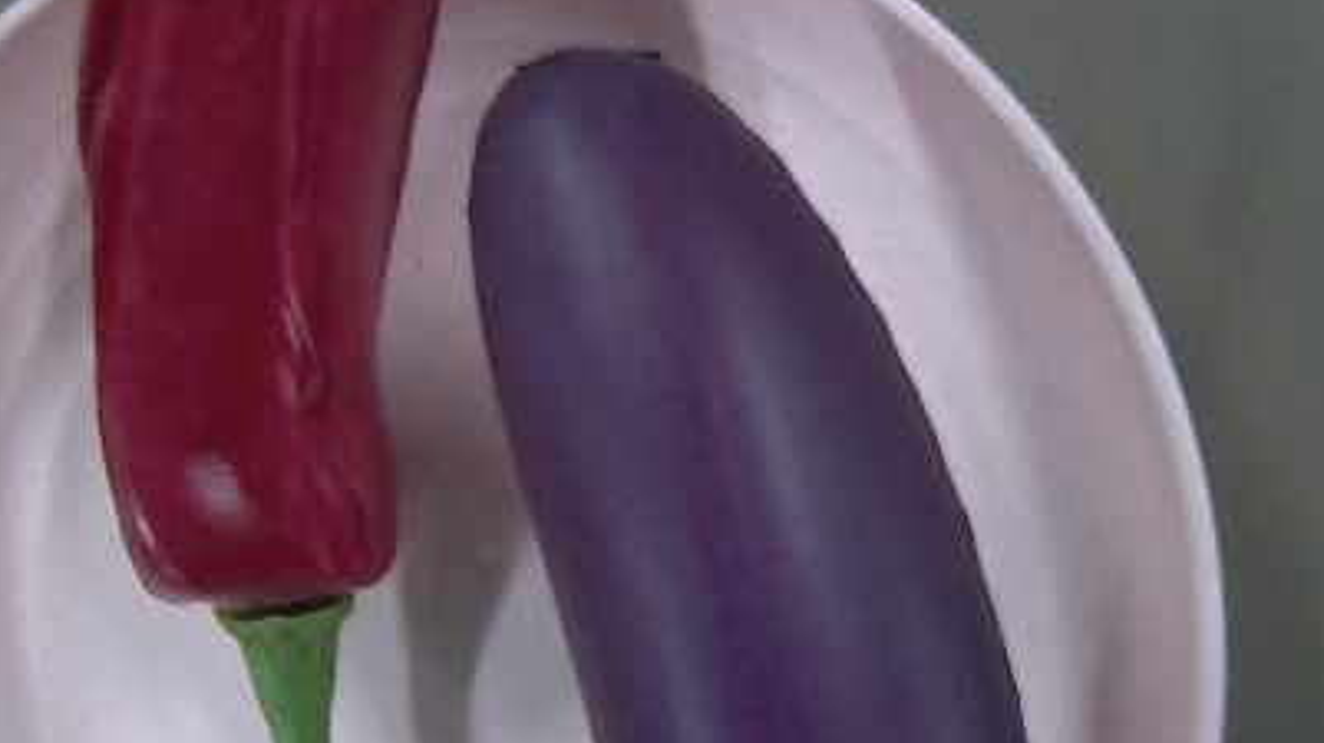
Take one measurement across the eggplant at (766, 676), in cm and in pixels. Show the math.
True size ≈ 4.4 cm
Endpoints: (585, 707), (999, 637)
Size in pixels = sqrt((999 - 585)^2 + (707 - 637)^2) = 420 px
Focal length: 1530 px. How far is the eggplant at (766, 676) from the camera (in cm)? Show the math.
Distance from the camera = focal length * true size / size in pixels = 1530 * 4.4 / 420 = 16.0 cm
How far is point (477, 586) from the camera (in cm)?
22.2
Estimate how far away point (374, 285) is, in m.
0.192
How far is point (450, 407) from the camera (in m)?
0.223
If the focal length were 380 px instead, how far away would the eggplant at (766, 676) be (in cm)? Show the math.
Distance from the camera = focal length * true size / size in pixels = 380 * 4.4 / 420 = 4.0 cm
